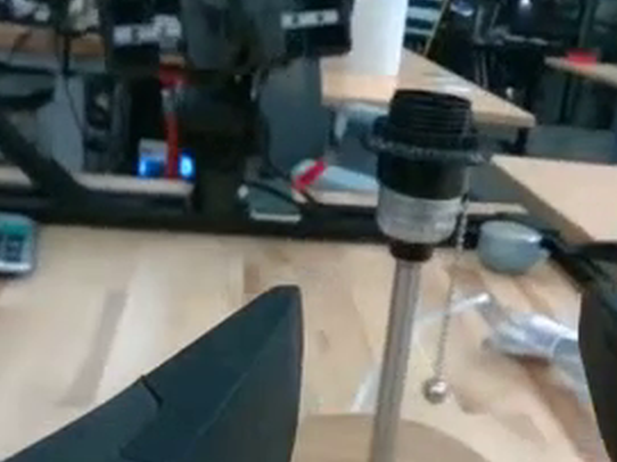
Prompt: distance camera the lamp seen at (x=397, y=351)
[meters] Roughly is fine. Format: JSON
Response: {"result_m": 0.33}

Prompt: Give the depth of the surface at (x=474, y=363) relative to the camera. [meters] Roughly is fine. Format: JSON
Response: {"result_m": 0.55}

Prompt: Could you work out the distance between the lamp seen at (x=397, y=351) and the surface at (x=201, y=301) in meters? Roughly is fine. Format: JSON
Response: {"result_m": 0.30}

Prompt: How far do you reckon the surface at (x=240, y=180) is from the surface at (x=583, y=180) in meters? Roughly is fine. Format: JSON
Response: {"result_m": 0.63}

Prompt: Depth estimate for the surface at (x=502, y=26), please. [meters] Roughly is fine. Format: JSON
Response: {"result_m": 4.14}

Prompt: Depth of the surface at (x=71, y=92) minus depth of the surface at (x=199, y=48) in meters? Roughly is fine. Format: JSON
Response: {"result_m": 1.55}

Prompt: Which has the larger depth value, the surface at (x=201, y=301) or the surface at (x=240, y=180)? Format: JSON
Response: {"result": "surface at (x=240, y=180)"}

